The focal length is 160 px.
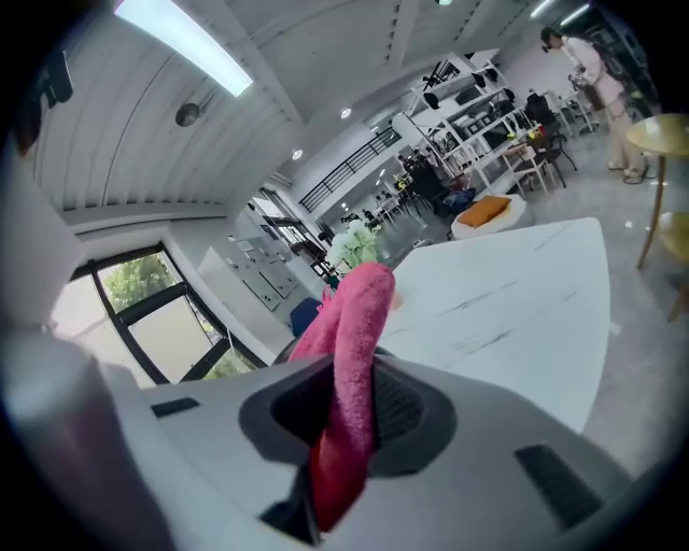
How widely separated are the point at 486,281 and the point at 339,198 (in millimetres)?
4012

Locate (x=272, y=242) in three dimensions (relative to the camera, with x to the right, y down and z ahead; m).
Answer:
(-1.256, -0.491, 2.450)

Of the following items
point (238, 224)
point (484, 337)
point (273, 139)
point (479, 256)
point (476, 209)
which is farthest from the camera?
point (238, 224)

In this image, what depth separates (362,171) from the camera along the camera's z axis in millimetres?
3584

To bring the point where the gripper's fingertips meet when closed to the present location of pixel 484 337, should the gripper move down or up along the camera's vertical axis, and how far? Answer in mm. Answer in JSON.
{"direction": "down", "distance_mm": 59}

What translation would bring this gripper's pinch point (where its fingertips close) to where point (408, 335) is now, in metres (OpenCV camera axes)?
(0.147, 0.098, 0.261)

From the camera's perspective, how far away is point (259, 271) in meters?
1.695

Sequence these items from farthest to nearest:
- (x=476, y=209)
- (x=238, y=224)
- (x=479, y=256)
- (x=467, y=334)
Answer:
(x=238, y=224) > (x=476, y=209) > (x=479, y=256) > (x=467, y=334)

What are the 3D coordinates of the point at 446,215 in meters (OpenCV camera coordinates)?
(1.313, -0.789, 1.983)

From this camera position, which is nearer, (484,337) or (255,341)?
(484,337)

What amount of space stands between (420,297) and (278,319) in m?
1.449

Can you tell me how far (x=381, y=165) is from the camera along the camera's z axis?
352.6 cm

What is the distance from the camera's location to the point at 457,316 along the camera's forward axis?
0.305 metres

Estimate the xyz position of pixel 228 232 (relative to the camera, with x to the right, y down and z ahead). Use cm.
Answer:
(-196.6, -64.7, 222.0)

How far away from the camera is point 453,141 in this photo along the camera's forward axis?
1601 mm

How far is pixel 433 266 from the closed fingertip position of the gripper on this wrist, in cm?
52.7

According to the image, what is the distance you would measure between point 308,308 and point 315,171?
3580 mm

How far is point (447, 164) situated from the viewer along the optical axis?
2034mm

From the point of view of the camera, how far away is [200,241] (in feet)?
5.405

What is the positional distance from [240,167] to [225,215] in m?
0.870

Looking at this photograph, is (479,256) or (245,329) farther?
(245,329)

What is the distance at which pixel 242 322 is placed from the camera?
1528 mm

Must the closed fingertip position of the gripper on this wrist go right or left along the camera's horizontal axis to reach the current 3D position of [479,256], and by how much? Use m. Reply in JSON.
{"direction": "right", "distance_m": 0.368}

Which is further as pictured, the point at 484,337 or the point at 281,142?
the point at 281,142

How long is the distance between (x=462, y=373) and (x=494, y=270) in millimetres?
254

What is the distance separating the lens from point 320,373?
0.075 m

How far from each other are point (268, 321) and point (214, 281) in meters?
0.718
